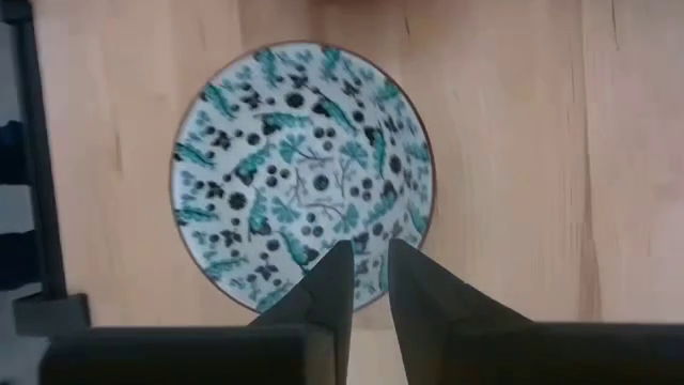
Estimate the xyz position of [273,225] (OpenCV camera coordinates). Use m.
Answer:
(-0.036, 0.016, 0.189)

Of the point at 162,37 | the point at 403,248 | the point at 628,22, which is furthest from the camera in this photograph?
the point at 162,37

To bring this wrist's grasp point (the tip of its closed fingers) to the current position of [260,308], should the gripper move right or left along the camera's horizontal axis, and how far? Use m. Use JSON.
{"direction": "left", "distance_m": 0.047}

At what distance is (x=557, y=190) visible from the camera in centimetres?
18.3

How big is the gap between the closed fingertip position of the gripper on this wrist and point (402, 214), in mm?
56

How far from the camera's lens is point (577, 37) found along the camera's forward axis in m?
0.176

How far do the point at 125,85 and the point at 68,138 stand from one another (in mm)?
58

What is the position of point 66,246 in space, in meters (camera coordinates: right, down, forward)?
(-0.192, 0.036, 0.242)

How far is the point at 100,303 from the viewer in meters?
0.239

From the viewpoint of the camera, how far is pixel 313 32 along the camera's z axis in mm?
201

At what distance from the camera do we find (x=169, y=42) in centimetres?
22.0

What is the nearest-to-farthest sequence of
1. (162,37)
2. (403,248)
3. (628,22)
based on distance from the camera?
(403,248)
(628,22)
(162,37)

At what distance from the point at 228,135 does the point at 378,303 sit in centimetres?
12.5

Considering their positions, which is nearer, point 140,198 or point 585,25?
point 585,25

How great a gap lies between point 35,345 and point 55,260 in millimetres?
64

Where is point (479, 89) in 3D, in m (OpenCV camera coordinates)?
(0.076, -0.057, 0.186)

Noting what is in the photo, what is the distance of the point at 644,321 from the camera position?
0.179m

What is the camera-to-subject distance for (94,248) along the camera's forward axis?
0.238m

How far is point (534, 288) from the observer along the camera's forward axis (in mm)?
188

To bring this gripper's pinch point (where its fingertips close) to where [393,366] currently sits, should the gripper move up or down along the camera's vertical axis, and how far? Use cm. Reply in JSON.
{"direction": "down", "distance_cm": 8.3}

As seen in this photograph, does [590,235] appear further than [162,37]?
No

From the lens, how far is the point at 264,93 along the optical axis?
167 mm

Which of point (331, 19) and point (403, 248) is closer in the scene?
point (403, 248)

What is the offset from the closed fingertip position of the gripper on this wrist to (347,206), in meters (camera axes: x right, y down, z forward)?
(-0.006, -0.012, 0.081)

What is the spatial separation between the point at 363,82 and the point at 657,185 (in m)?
0.160

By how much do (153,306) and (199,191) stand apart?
115 mm

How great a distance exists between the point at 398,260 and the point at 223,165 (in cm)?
11.6
